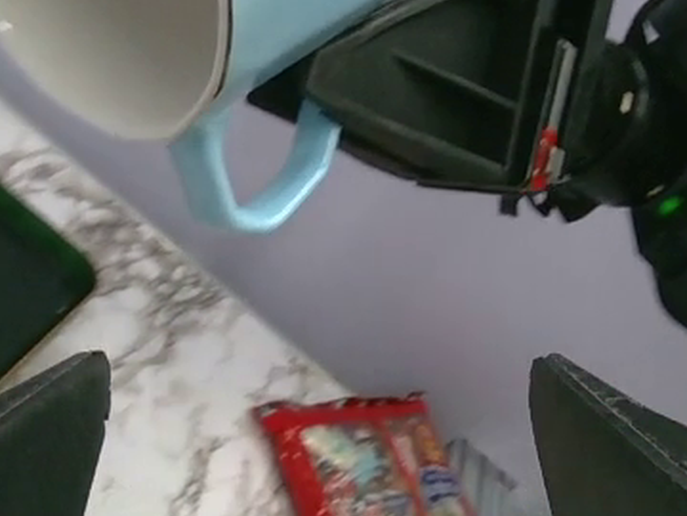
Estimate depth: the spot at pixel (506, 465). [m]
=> The depth is 0.830 metres.
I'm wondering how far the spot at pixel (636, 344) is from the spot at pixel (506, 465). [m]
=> Roughly 0.209 metres.
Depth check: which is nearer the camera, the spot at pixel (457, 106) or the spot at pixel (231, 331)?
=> The spot at pixel (457, 106), by the look of it.
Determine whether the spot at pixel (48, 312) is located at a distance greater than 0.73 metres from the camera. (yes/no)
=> No.
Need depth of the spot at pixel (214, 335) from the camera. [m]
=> About 0.684 metres.
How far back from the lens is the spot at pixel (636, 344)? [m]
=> I'd say 0.722 metres.
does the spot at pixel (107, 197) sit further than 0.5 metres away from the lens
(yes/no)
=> Yes.
